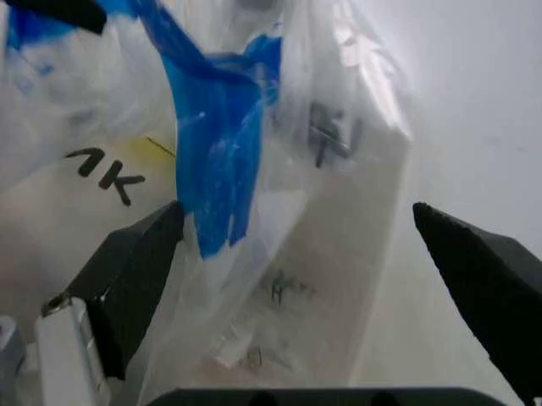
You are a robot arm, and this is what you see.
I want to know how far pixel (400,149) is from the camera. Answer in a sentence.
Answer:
The depth of pixel (400,149) is 21.7 centimeters.
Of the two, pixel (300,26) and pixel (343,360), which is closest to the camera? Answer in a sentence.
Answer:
Between pixel (300,26) and pixel (343,360), the one that comes first in depth is pixel (300,26).
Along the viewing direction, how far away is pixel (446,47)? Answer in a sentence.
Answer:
Seen from the camera, pixel (446,47) lies at a depth of 22.1 centimeters.
